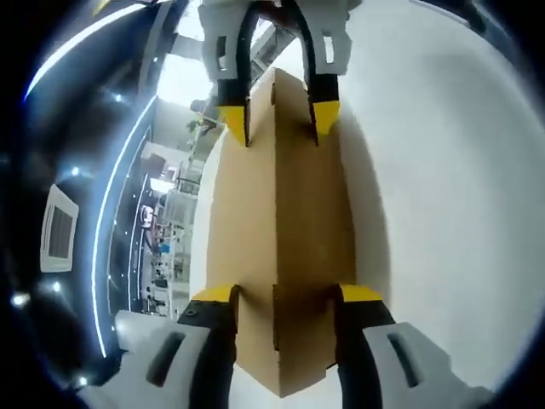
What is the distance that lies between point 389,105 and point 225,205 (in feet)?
0.66

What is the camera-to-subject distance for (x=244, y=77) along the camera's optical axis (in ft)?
0.33

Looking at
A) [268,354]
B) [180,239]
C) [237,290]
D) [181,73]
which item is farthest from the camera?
[181,73]

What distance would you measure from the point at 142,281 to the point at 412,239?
6526 mm

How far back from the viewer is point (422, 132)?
11.3 centimetres

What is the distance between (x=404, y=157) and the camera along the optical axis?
127mm

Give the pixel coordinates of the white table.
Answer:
(443, 171)

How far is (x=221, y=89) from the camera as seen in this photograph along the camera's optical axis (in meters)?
0.11

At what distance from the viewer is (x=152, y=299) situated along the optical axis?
149.39 inches

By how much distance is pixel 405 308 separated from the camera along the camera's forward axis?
0.10 meters

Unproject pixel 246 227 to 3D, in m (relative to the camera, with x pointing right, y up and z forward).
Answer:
(-0.026, -0.015, 0.126)

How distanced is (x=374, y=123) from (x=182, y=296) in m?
3.49

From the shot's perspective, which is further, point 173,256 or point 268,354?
point 173,256

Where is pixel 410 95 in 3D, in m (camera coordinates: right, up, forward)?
(0.130, 0.113, 0.120)

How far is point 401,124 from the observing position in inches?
5.16

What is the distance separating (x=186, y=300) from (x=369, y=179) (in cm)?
332.3

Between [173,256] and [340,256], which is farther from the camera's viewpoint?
[173,256]

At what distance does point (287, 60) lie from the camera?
0.39 m

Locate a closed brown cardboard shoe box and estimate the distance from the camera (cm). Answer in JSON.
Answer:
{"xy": [281, 212], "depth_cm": 10.8}
